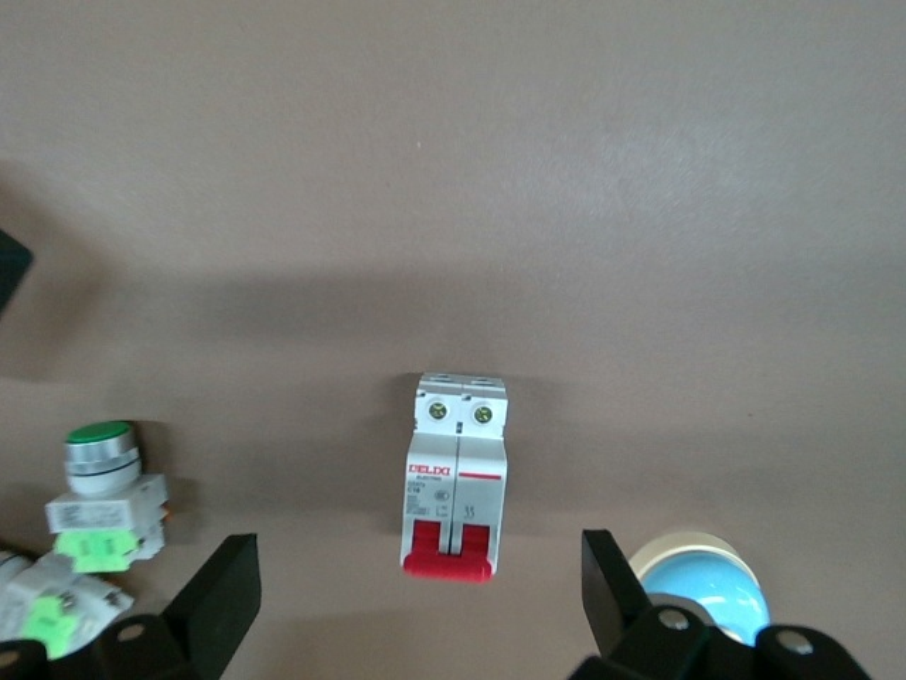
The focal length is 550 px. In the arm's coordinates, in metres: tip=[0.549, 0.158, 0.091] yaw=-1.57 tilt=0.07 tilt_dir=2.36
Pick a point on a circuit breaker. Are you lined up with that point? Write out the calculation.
Circuit breaker: at (456, 475)
Going straight down, the gripper lands at: (429, 492)
Gap right in the image: about 0.010 m
Gap up in the image: about 0.006 m
Image right, in the arm's axes = (cos(yaw), sin(yaw)) = (cos(-1.57), sin(-1.57)) = (0.001, -1.000)
Image up, in the arm's axes = (-sin(yaw), cos(yaw)) = (1.000, 0.001)
Move = gap right * image right + gap up * image up = 0.010 * (0.001, -1.000) + 0.006 * (1.000, 0.001) = (0.006, -0.010) m
New position = tip + move = (0.549, 0.158) + (0.006, -0.010) = (0.555, 0.148) m
Distance to move = sqrt(0.006^2 + (-0.010)^2) = 0.012 m
Lined up (within 0.02 m)? 0.012 < 0.02, so yes
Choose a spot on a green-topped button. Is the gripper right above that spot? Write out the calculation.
Green-topped button: at (99, 483)
Going straight down, the gripper lands at: (429, 492)
Gap right in the image: about -0.151 m
Gap up in the image: about -0.014 m
Image right, in the arm's axes = (cos(yaw), sin(yaw)) = (cos(-1.57), sin(-1.57)) = (0.001, -1.000)
Image up, in the arm's axes = (-sin(yaw), cos(yaw)) = (1.000, 0.001)
Move = gap right * image right + gap up * image up = -0.151 * (0.001, -1.000) + (-0.014) * (1.000, 0.001) = (-0.014, 0.151) m
New position = tip + move = (0.549, 0.158) + (-0.014, 0.151) = (0.535, 0.309) m
Distance to move = sqrt((-0.014)^2 + 0.151^2) = 0.152 m
Lined up (within 0.02 m)? 0.152 >= 0.02, so no
